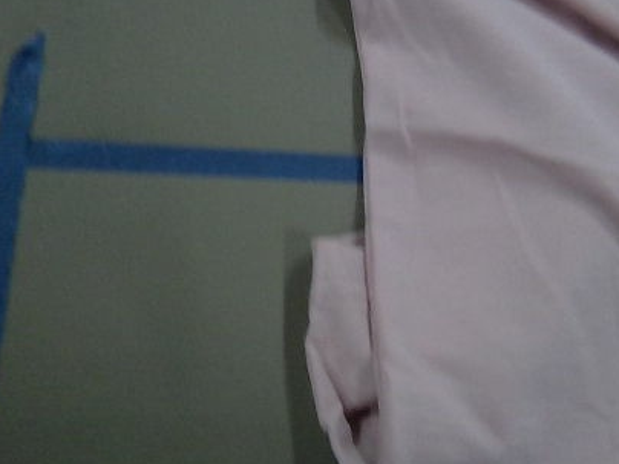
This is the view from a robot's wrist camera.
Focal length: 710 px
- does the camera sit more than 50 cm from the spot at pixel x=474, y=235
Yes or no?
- No
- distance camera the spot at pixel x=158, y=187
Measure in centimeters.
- Roughly 21.9 cm
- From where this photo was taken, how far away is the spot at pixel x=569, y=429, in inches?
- Roughly 8.1 in
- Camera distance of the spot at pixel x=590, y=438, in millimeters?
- Roughly 207 mm
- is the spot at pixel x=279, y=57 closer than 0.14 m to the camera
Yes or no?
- No
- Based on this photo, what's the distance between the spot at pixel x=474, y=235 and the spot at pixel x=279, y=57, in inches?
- Roughly 3.4 in
